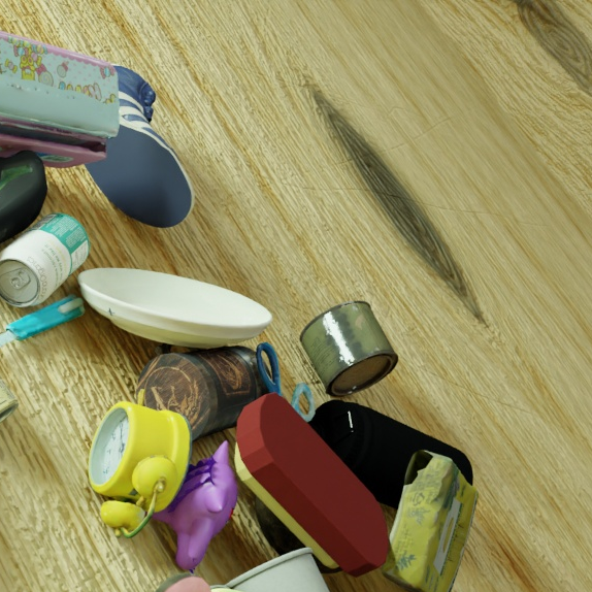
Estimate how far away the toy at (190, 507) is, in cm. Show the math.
Edge pixels: (228, 442), (182, 570)
Physical size across the line of sight ≈ 10.9 cm
Size in the image = sqrt((228 - 182)^2 + (570 - 442)^2) = 136 px
Focal length ≈ 950 px
Distance = focal length * physical size / size in the image = 950 * 10.9 / 136 = 76.1 cm
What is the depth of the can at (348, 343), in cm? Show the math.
Edge pixels: (326, 310), (368, 387)
Physical size across the line of sight ≈ 10.0 cm
Size in the image = sqrt((368 - 326)^2 + (387 - 310)^2) = 88 px
Distance = focal length * physical size / size in the image = 950 * 10.0 / 88 = 108.0 cm
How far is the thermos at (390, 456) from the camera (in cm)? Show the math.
Edge pixels: (316, 409), (473, 482)
Physical size across the line of sight ≈ 17.9 cm
Size in the image = sqrt((473 - 316)^2 + (482 - 409)^2) = 173 px
Distance = focal length * physical size / size in the image = 950 * 17.9 / 173 = 98.3 cm
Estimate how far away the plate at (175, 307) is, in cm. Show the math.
Edge pixels: (77, 279), (270, 323)
Physical size across the line of sight ≈ 18.4 cm
Size in the image = sqrt((270 - 77)^2 + (323 - 279)^2) = 198 px
Distance = focal length * physical size / size in the image = 950 * 18.4 / 198 = 88.3 cm
